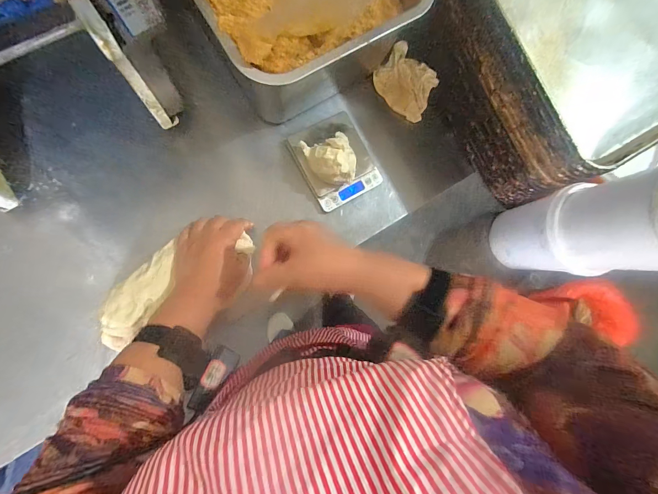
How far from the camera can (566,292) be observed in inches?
44.80

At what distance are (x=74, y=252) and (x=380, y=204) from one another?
435mm

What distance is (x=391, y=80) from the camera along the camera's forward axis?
1.681 feet

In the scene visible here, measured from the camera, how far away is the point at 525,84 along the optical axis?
1.210ft

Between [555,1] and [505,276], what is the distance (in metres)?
1.188

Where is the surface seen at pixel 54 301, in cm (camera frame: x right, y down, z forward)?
(-37.2, 7.4, 43.7)

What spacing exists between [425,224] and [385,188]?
89.1 centimetres

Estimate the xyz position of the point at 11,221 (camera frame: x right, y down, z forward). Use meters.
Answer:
(-0.416, -0.033, 0.423)

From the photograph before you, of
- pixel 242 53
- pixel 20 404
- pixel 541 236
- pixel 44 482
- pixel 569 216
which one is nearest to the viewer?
pixel 44 482

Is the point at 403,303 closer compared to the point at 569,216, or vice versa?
the point at 403,303

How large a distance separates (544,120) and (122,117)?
0.537m

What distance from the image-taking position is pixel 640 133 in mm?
399

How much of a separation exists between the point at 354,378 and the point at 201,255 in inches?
9.67

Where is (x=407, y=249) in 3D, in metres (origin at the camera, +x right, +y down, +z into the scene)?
(0.310, 0.010, 1.273)

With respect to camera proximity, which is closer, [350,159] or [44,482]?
[44,482]

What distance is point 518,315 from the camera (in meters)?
0.273

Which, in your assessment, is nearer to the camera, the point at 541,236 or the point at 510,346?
the point at 510,346

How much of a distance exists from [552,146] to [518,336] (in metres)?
0.243

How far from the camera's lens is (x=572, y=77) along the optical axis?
0.395m

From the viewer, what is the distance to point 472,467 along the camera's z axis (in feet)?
0.543

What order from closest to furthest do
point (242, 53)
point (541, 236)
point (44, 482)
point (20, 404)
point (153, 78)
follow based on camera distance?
1. point (44, 482)
2. point (242, 53)
3. point (153, 78)
4. point (20, 404)
5. point (541, 236)

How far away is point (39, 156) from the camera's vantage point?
0.432 metres

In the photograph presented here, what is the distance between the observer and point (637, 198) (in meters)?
0.806
